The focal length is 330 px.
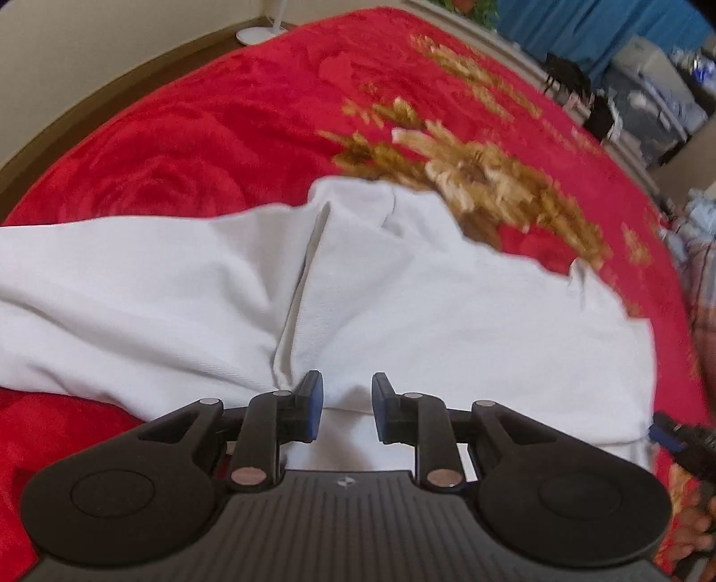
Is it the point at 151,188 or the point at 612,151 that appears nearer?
the point at 151,188

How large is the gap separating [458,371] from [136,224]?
220 mm

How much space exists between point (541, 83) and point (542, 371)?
74.91 inches

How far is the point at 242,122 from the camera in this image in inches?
10.23

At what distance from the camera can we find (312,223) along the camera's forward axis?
0.622 feet

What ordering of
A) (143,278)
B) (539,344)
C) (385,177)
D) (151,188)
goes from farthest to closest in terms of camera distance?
(385,177)
(539,344)
(151,188)
(143,278)

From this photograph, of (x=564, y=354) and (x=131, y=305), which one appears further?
(x=564, y=354)

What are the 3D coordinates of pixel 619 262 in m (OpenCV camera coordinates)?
(0.506, -0.071, 0.472)

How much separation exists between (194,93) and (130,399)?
0.987ft

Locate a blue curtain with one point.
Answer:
(581, 22)

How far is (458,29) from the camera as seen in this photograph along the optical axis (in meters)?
1.260

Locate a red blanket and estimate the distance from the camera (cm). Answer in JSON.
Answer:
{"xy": [201, 125], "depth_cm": 24.3}

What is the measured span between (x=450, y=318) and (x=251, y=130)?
0.744ft

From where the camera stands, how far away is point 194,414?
0.085 metres

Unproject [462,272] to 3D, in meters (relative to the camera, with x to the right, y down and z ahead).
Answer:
(0.082, -0.020, 0.234)

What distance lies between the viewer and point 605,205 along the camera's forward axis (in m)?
0.609

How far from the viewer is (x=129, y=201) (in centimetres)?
18.7

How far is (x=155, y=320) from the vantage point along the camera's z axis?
143 mm

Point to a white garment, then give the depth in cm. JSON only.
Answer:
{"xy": [402, 305], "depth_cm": 19.9}

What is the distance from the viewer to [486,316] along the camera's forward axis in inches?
8.94
